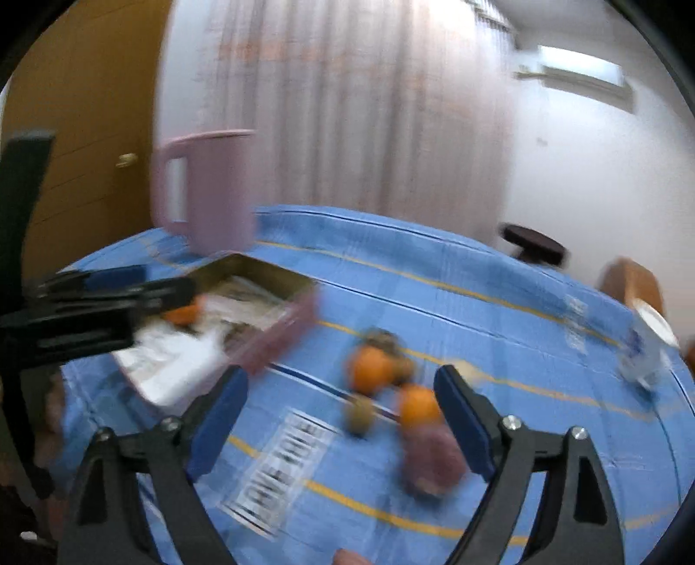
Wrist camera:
**Is the spot at <422, 162> nearer to the camera than the spot at <305, 419>, or the other way round? Tell me briefly.**
The spot at <305, 419>.

**How far into the scene is the spot at <517, 217>, counting from the camera? Tell me briefly.**
Close to 202.5 cm.

**Is the spot at <456, 104> further away from the camera than the spot at <273, 304>? Answer yes or no.**
Yes

